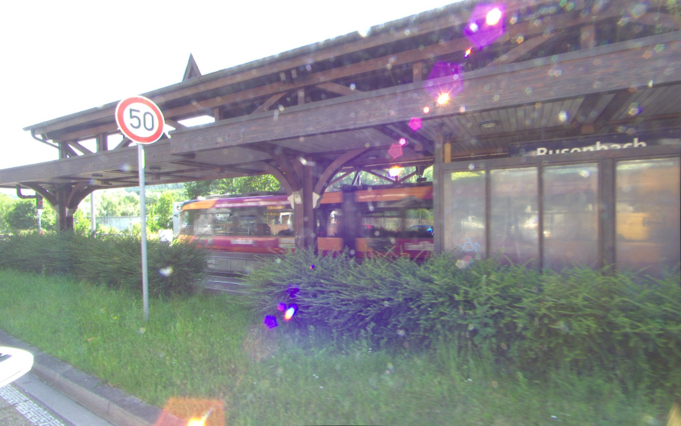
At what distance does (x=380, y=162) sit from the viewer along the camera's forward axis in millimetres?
8013

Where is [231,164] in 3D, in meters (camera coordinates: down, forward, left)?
(-1.24, 8.11, 2.56)

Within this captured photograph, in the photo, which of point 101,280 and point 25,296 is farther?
point 101,280

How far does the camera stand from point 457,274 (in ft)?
13.1

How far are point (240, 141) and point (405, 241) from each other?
10106mm

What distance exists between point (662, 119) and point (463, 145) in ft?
8.92

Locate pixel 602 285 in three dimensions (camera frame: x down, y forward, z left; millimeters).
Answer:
(577, 3159, -2371)

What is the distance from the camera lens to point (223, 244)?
65.6ft

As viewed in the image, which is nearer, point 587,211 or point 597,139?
point 587,211

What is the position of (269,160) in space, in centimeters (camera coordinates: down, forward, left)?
(-132, 810, 167)

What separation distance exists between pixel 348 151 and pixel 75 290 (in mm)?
5733

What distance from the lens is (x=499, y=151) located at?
6.86 metres

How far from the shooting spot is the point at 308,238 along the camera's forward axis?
24.1ft

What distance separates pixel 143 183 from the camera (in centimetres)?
1182

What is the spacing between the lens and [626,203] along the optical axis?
3.77 meters

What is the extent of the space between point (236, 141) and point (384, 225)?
12544 millimetres

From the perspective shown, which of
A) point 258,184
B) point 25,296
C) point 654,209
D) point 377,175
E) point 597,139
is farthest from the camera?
point 258,184

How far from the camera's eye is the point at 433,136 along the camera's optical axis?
560 centimetres

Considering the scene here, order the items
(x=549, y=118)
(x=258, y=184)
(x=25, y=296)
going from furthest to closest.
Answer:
(x=258, y=184) → (x=25, y=296) → (x=549, y=118)

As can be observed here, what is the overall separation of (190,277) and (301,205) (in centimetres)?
249

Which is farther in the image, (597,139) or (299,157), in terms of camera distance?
(299,157)

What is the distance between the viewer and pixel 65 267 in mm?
7997

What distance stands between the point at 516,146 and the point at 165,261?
22.1 feet
